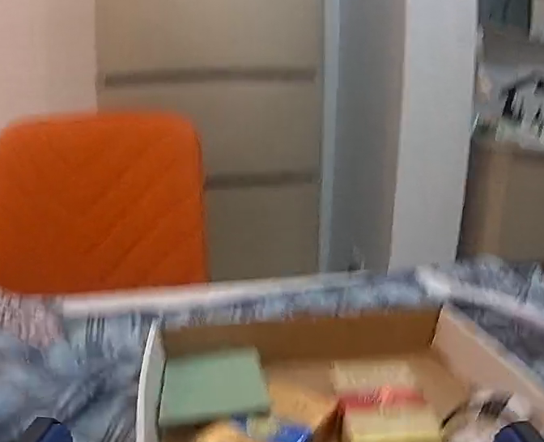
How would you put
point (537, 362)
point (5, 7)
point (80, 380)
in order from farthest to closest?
point (5, 7), point (537, 362), point (80, 380)

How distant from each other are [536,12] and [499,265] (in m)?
1.742

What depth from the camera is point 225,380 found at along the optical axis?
32.3 cm

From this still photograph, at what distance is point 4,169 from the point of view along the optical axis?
26.26 inches

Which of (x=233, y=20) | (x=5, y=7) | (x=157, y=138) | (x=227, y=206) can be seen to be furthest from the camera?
(x=5, y=7)

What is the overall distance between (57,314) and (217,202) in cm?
72.3

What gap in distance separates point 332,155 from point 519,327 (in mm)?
1402

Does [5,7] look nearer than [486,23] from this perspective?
Yes

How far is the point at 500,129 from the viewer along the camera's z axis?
1.367 meters

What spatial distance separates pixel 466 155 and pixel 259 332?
1.186 metres

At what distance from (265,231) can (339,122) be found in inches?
26.38

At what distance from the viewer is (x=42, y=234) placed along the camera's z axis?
67.0 centimetres

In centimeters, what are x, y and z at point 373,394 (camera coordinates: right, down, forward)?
(6.5, 11.0, 29.9)

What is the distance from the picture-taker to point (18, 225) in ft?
2.191

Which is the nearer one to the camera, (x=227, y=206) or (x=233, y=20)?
(x=233, y=20)

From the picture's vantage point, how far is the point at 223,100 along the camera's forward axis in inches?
42.67

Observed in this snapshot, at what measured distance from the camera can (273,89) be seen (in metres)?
1.107

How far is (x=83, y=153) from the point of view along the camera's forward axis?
667 mm

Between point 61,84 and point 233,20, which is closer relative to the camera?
point 233,20

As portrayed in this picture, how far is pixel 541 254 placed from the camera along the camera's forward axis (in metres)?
1.560

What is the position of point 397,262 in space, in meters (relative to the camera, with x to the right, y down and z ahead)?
(0.363, 0.117, 1.411)

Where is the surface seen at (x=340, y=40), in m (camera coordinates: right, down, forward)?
(0.231, -0.629, 1.631)

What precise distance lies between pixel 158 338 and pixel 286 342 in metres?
0.099
